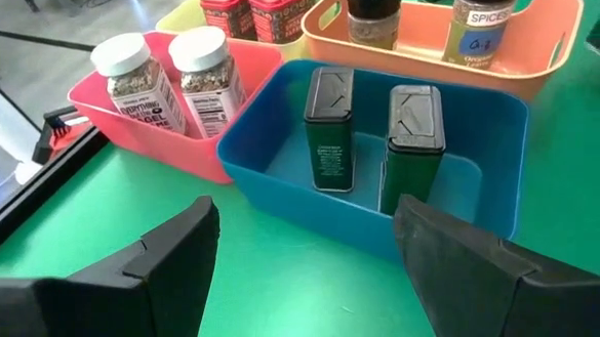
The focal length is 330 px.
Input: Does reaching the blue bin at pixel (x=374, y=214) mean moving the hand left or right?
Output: right
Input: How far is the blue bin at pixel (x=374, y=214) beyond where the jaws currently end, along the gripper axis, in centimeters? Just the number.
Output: 6.5
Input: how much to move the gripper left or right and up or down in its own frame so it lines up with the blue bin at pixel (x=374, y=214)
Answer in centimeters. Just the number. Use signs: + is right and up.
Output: [4.5, -3.8]
